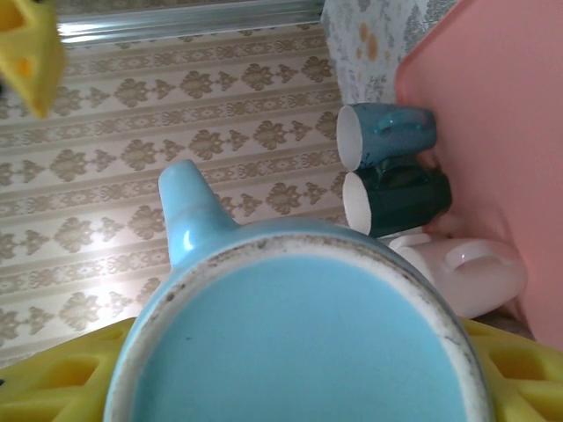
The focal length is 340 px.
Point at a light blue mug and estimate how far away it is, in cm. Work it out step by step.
Location: (374, 132)
Edge pixels: (337, 139), (436, 125)
Apparent span = √((436 − 337)² + (139 − 125)²) = 100 px
Physical span ≈ 12.1 cm
Distance = focal length × physical span ÷ apparent span = 340 × 12.1 ÷ 100 = 41.1 cm
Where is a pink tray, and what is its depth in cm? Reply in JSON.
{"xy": [487, 68], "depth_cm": 31.9}
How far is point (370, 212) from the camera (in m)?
0.375
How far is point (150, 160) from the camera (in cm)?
69.0
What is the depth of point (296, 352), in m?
0.057
